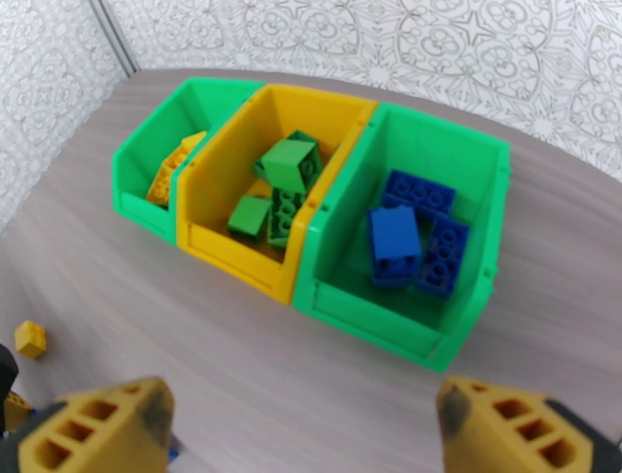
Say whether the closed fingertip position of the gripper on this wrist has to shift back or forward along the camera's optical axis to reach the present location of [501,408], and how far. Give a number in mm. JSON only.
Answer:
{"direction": "back", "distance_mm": 19}

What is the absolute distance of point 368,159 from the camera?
24.6 centimetres

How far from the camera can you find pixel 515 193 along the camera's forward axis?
0.286 m

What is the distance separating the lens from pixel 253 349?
0.830ft

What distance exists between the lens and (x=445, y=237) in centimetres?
25.5

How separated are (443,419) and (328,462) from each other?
158 millimetres

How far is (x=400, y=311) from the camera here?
0.247 m

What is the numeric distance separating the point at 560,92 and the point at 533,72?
0.045 meters

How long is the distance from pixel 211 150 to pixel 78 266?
0.243 meters

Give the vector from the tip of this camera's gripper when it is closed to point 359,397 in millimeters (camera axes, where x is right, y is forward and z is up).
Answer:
(36, 131, -70)

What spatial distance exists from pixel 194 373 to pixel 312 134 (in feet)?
0.840

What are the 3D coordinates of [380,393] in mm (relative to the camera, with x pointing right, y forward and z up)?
(54, 220, -115)

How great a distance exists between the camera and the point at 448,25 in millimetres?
290

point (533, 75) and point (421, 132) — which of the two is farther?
point (533, 75)

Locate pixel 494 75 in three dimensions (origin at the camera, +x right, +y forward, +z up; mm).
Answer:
(230, 312, 203)

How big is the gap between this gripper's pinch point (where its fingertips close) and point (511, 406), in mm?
60

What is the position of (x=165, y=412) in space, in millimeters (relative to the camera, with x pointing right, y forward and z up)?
(-46, 85, -55)

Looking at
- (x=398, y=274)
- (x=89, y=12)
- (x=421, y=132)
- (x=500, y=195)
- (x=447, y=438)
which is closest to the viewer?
(x=447, y=438)

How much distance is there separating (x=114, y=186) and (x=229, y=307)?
189 millimetres

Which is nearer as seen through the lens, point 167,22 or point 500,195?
point 500,195

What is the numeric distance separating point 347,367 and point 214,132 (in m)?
0.228

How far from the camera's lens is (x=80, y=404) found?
6.1 centimetres

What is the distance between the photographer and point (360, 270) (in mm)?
269

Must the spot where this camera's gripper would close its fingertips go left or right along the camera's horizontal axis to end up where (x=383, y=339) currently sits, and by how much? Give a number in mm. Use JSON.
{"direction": "right", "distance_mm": 48}

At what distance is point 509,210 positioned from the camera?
0.278m

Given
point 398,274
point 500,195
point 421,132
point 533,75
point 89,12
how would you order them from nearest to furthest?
point 500,195, point 398,274, point 421,132, point 533,75, point 89,12
